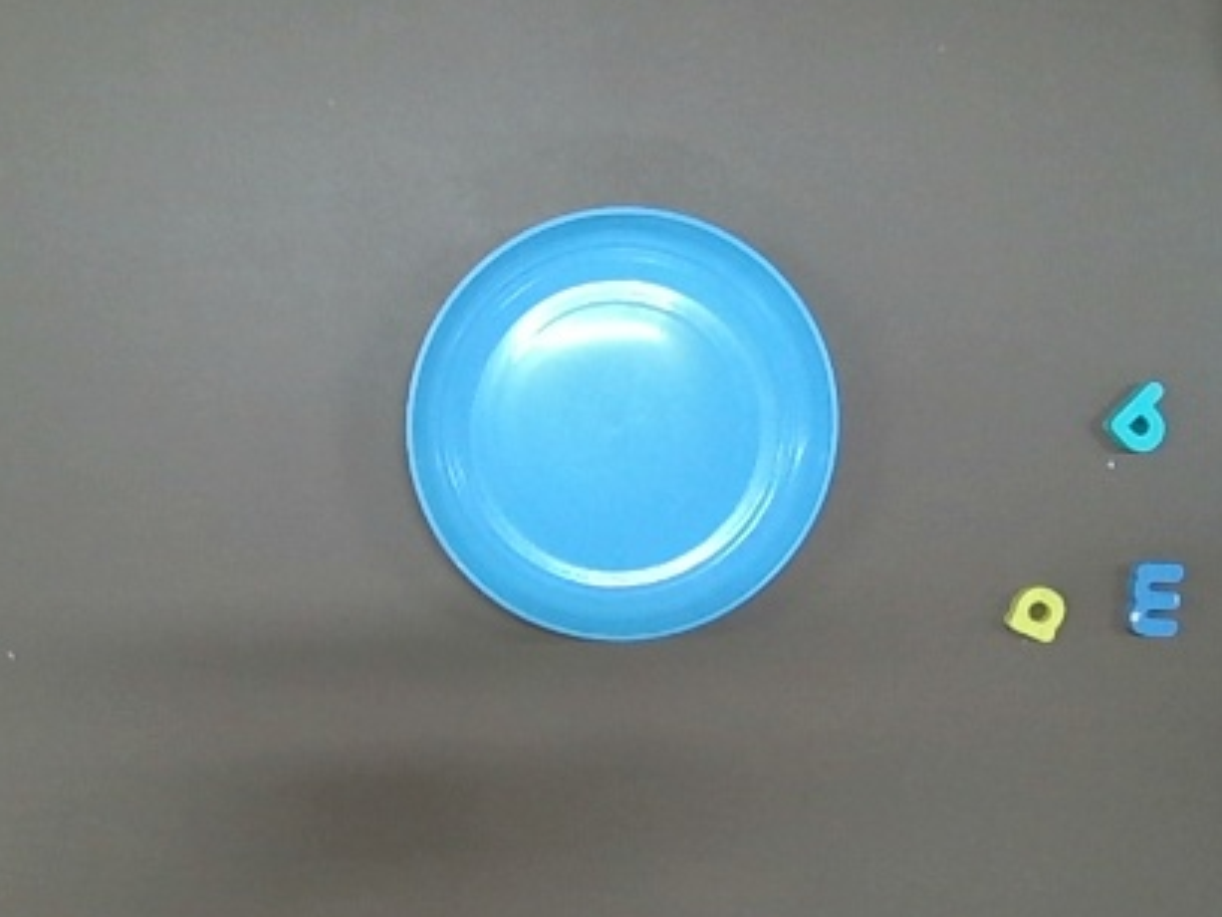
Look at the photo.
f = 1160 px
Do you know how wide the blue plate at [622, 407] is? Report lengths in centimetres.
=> Somewhere near 19.8 centimetres.
